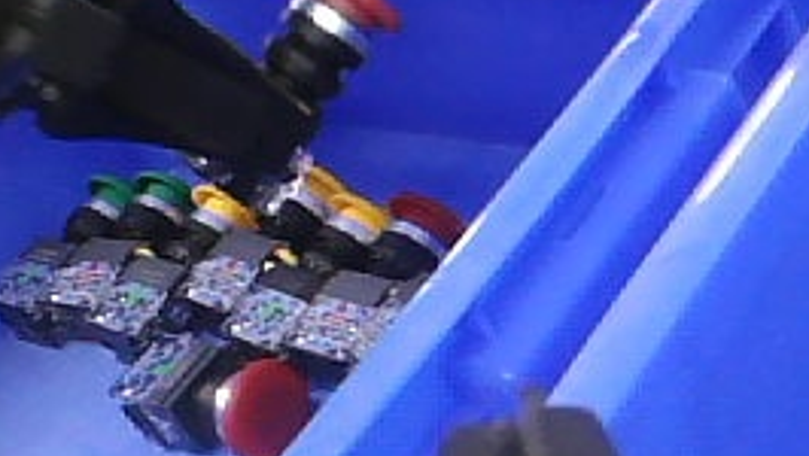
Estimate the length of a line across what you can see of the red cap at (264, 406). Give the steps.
Actual size ≈ 3.7 cm
Endpoints: (226, 445), (299, 372)
Apparent size = √((299 - 226)² + (445 - 372)²) = 103 px
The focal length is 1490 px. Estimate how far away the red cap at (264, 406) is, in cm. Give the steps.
Distance from the camera = focal length × actual size / apparent size = 1490 × 3.7 / 103 = 53.5 cm
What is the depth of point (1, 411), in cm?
65.4
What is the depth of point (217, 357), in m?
0.572
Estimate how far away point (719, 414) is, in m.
0.294
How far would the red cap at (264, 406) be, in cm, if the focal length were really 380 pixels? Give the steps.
Distance from the camera = focal length × actual size / apparent size = 380 × 3.7 / 103 = 13.7 cm
